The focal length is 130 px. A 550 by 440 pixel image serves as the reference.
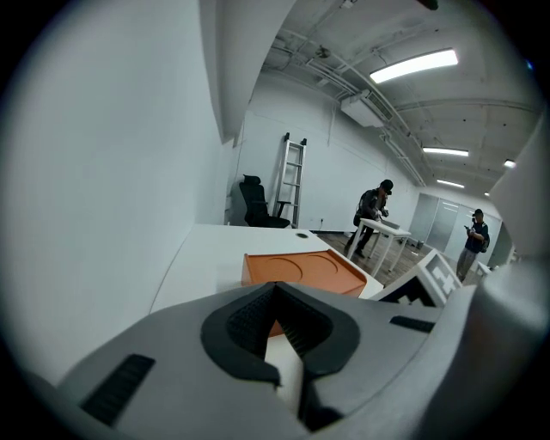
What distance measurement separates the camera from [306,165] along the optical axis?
2.509 m

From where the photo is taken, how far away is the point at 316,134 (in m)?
2.383

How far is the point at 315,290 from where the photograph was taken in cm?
8.6

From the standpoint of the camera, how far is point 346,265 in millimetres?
288

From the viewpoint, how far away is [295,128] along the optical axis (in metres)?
2.216

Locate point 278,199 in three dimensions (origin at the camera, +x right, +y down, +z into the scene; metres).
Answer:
(0.039, -0.334, 2.291)

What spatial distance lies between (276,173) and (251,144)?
26.82 inches

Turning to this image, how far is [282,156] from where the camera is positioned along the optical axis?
228.9cm

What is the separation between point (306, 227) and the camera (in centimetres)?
297.4

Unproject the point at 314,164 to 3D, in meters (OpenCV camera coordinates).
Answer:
(0.828, -1.143, 2.564)

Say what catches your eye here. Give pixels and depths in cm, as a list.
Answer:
- tray (301, 269): 26.1 cm

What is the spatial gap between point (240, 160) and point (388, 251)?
13.595ft

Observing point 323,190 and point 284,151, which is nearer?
point 284,151

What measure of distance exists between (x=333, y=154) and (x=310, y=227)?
1783 mm

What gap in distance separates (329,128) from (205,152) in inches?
115.46

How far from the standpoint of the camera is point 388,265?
2067 millimetres

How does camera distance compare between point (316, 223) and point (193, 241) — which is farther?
point (316, 223)

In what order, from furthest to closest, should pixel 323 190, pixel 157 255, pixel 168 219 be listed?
pixel 323 190
pixel 168 219
pixel 157 255
